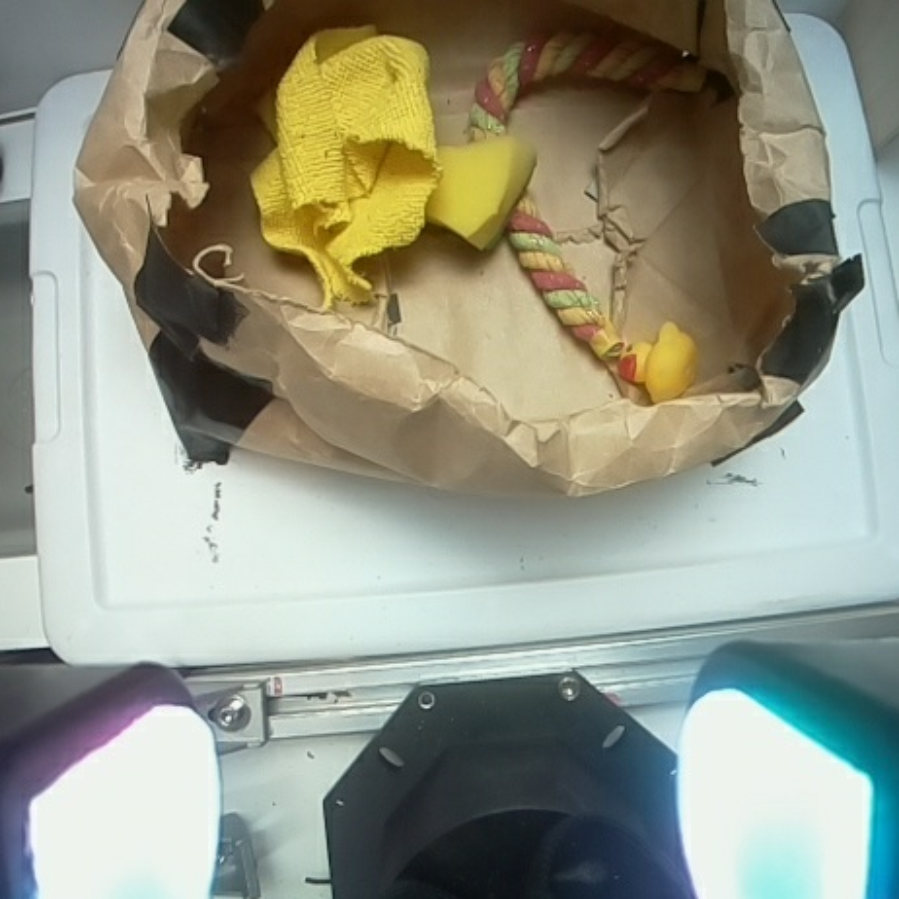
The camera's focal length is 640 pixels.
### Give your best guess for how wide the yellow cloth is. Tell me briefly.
I'd estimate 66 millimeters.

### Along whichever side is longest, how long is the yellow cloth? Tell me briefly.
I'd say 99 millimeters.

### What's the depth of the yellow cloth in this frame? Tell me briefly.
Around 267 millimeters.

